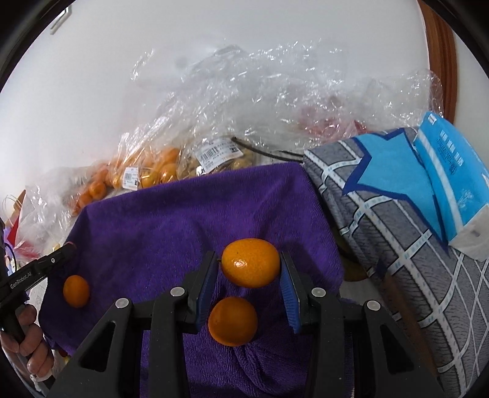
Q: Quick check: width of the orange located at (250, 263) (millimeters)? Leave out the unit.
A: 35
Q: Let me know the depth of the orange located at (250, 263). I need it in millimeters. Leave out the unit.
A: 102
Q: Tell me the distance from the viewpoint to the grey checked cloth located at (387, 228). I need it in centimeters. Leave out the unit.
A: 9.2
